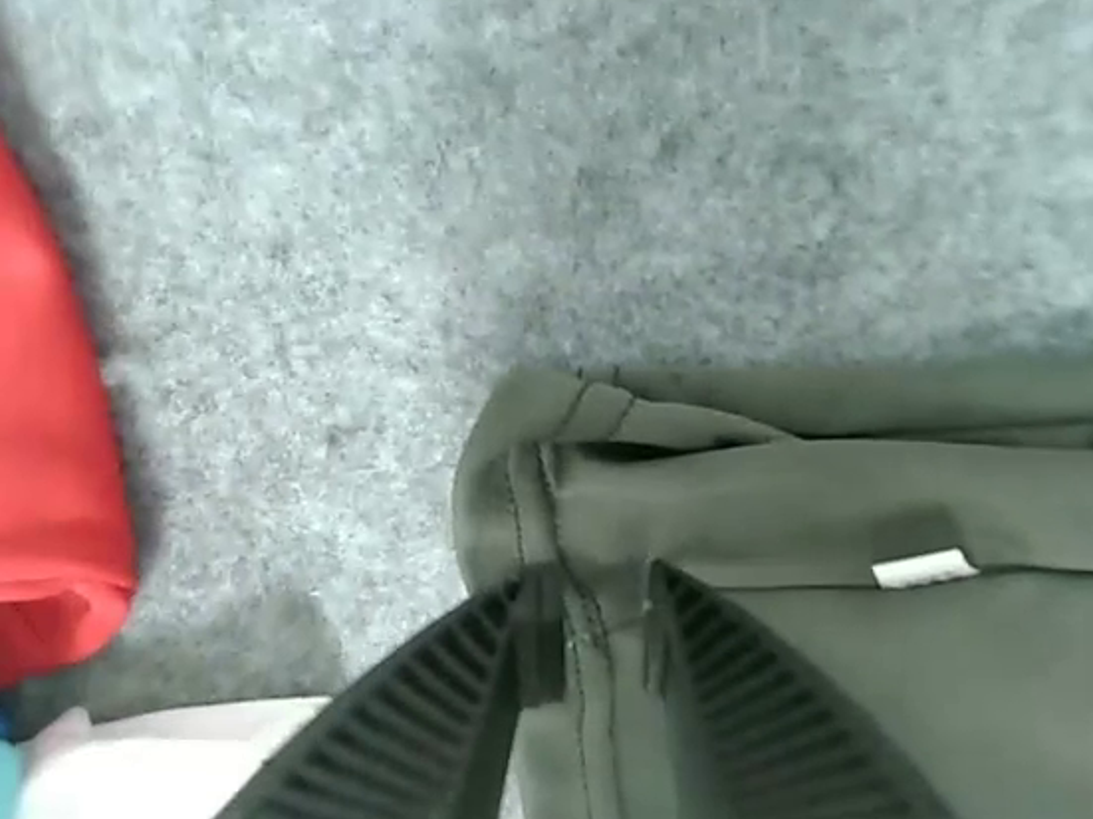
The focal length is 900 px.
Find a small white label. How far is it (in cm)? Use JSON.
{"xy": [921, 568], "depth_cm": 16.0}
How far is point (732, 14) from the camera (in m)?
0.155
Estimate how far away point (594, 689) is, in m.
0.162
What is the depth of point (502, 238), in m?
0.171
